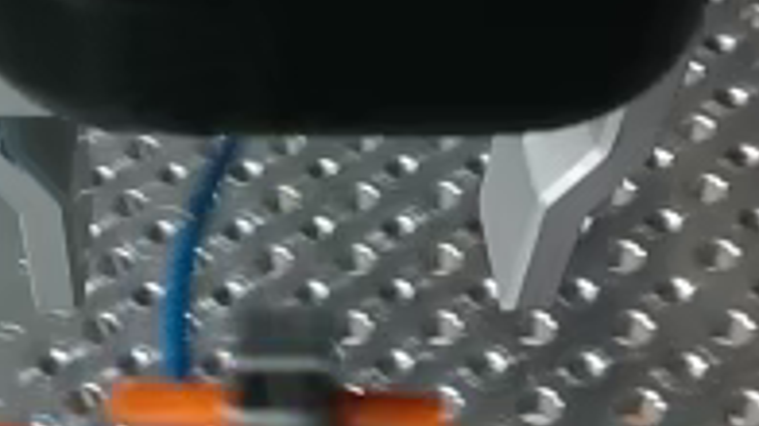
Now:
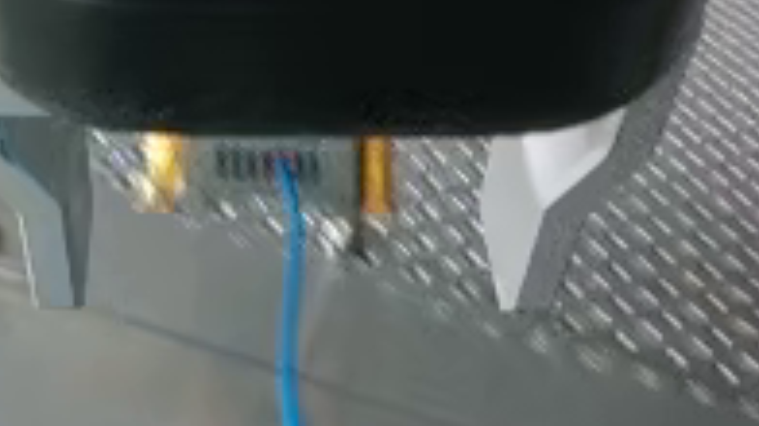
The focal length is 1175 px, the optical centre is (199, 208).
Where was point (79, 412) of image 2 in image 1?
out of view
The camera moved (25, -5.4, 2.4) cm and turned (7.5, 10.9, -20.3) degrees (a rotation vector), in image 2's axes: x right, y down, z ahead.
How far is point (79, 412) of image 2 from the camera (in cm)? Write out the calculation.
Same point in image 1: out of view, so can't triangulate
Depth: about 37.7 cm
